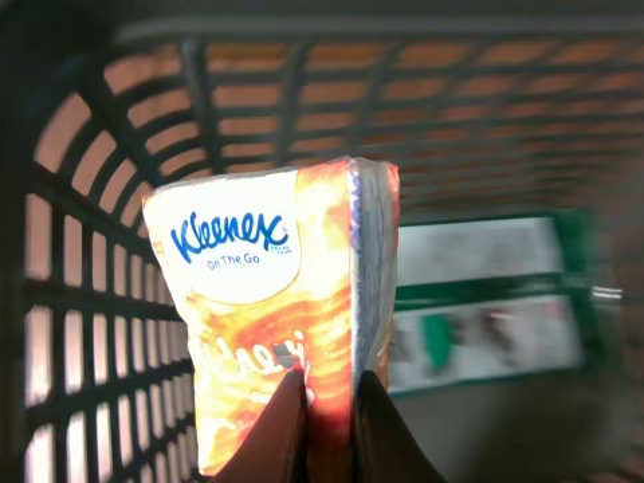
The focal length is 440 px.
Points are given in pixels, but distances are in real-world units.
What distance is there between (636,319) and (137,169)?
39.9 centimetres

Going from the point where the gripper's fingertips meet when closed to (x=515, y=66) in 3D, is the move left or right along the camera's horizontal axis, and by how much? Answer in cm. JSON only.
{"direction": "right", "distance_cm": 8.4}

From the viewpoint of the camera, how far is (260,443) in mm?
63

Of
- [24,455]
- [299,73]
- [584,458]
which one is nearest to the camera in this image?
[24,455]

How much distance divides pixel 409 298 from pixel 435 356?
0.048 m

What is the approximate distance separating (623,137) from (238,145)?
0.806ft

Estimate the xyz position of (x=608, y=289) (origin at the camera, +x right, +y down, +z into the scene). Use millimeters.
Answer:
(246, 41, 371)

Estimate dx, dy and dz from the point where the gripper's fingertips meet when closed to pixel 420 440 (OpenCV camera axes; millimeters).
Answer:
(76, 118, 235)

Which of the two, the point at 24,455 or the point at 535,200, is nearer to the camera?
the point at 24,455

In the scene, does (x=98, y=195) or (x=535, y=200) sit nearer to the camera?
(x=98, y=195)

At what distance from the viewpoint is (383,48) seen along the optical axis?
0.533ft

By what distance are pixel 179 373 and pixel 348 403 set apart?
0.663ft

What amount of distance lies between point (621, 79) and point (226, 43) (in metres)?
0.189

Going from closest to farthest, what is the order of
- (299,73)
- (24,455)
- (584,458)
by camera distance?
1. (24,455)
2. (299,73)
3. (584,458)

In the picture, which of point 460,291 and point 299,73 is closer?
point 299,73

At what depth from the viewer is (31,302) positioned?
0.478 ft

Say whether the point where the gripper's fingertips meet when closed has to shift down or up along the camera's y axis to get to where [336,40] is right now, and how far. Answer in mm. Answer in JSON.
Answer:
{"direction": "up", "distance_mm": 105}

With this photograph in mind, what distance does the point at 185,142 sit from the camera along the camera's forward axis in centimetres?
20.7

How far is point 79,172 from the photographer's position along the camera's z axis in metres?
0.171

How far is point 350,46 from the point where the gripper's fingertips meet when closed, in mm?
123

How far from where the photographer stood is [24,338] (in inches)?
5.54

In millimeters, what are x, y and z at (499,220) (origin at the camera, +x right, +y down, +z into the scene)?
(151, -18, 369)

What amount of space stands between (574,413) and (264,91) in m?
0.349

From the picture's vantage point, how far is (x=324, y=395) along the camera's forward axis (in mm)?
78

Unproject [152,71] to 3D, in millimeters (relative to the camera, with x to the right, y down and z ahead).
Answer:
(-62, -62, 157)

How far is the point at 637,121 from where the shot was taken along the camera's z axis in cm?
25.8

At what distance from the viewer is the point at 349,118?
209 millimetres
